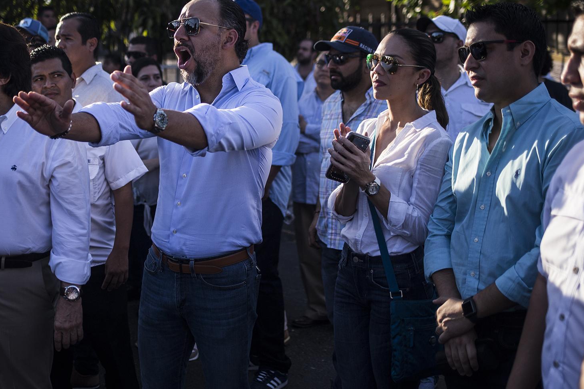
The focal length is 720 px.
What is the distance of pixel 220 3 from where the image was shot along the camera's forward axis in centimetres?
309

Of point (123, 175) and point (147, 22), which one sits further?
point (147, 22)

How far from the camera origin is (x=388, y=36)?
3509mm

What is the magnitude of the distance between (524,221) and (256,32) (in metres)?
3.80

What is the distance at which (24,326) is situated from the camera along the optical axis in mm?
3097

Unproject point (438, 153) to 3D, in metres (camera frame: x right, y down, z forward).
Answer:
(0.65, -0.18, 3.20)

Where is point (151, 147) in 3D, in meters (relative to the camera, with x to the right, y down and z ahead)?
(-1.09, -0.36, 5.58)

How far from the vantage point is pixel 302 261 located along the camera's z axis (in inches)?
243

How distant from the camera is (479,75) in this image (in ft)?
8.97

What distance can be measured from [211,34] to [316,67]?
380 centimetres

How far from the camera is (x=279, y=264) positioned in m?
7.96

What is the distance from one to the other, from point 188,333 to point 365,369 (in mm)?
799

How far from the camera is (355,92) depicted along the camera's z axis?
16.1ft

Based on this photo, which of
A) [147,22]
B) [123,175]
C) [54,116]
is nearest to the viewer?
[54,116]

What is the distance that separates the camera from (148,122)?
2.28 meters

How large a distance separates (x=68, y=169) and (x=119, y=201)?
85 cm

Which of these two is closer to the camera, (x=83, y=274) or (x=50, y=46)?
(x=83, y=274)

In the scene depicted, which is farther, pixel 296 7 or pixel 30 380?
pixel 296 7

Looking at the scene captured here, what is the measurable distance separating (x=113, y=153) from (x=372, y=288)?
169 cm

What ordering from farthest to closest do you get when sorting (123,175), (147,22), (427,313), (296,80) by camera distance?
(147,22)
(296,80)
(123,175)
(427,313)

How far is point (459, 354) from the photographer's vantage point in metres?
2.61

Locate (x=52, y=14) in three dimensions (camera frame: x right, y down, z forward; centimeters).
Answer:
(-349, -262, 1048)

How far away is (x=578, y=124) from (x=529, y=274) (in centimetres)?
59
